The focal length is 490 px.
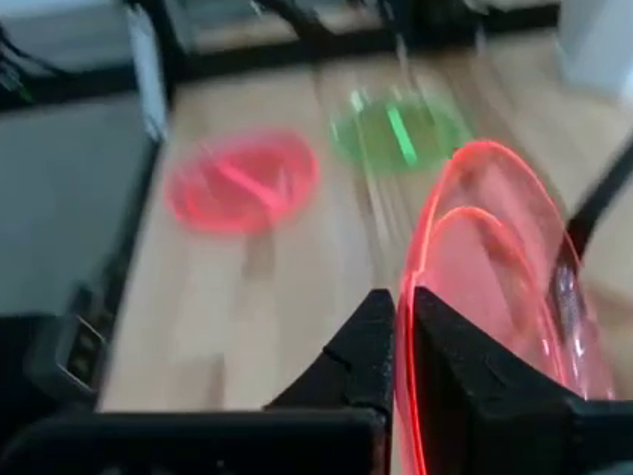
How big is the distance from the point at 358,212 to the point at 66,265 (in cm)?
27.9

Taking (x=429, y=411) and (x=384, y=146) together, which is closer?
(x=429, y=411)

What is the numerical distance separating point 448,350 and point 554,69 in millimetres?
618

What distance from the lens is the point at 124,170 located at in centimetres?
57.2

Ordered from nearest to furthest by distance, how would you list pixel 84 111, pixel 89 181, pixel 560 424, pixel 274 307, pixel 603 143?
1. pixel 560 424
2. pixel 274 307
3. pixel 603 143
4. pixel 89 181
5. pixel 84 111

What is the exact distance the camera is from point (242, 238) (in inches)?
18.43

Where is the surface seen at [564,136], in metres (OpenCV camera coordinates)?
(0.263, -0.108, 0.495)

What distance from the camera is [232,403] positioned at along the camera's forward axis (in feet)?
1.173

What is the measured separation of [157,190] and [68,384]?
243mm

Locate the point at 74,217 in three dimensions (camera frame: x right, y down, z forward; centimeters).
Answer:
(-25.0, -2.2, 52.8)

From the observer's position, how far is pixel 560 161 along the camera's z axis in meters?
0.471

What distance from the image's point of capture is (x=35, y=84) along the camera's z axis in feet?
2.305

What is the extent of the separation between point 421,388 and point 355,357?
1.9cm

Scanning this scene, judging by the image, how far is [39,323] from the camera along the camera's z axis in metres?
0.397

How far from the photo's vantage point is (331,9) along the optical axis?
773 mm

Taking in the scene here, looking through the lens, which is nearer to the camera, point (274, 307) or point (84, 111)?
point (274, 307)

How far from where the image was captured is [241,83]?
2.192 ft

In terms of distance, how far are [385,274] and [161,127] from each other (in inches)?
14.32

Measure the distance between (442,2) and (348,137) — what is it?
245 mm

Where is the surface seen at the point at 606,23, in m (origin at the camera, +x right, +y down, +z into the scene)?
(0.306, -0.227, 0.485)

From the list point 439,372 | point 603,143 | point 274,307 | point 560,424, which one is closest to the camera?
point 560,424

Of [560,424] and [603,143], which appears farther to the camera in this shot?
[603,143]

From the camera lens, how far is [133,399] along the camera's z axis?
37.2 cm
